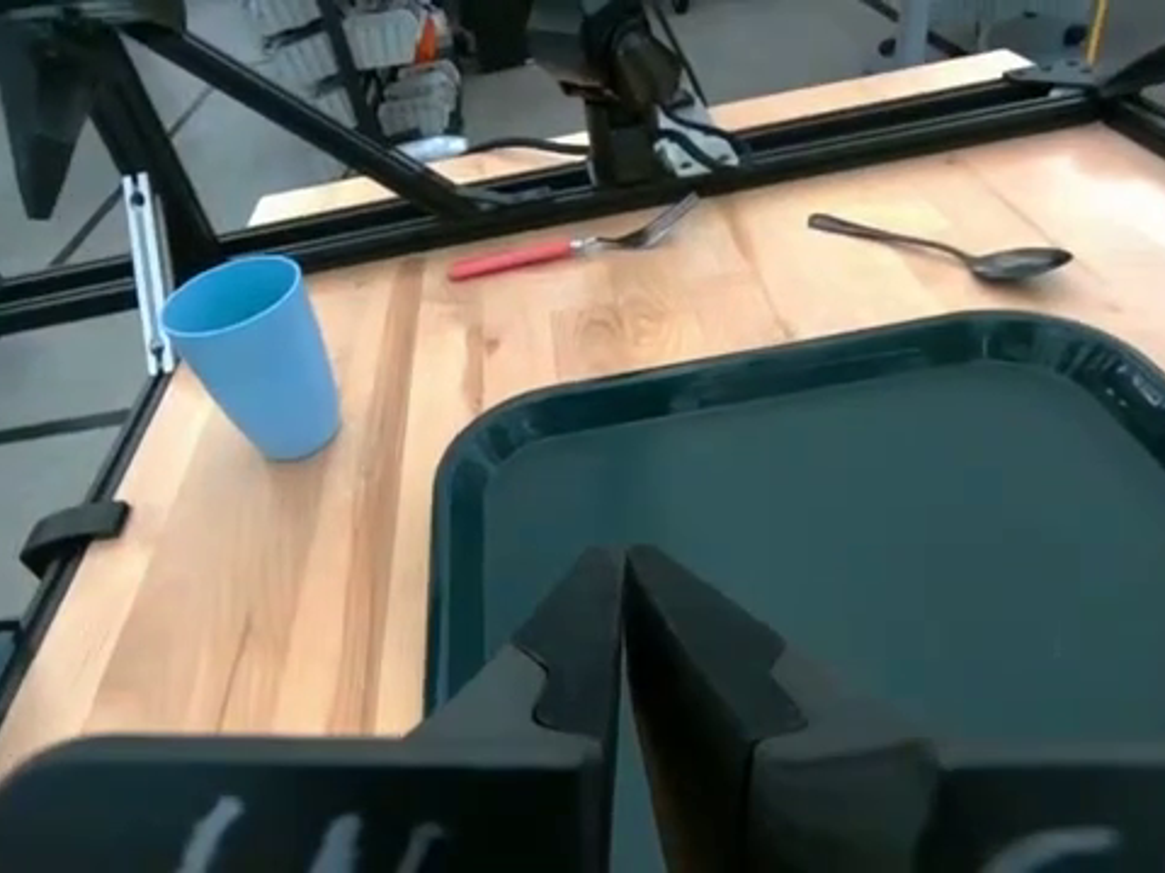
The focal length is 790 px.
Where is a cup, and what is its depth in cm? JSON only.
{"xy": [241, 328], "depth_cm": 39.2}
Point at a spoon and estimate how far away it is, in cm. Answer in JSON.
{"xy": [1013, 265], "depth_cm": 46.0}
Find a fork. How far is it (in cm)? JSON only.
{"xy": [554, 250], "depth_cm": 58.2}
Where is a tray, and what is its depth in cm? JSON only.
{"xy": [950, 486], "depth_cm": 35.5}
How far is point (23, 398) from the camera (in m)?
2.314
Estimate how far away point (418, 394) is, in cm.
49.0
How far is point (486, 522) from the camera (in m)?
0.393
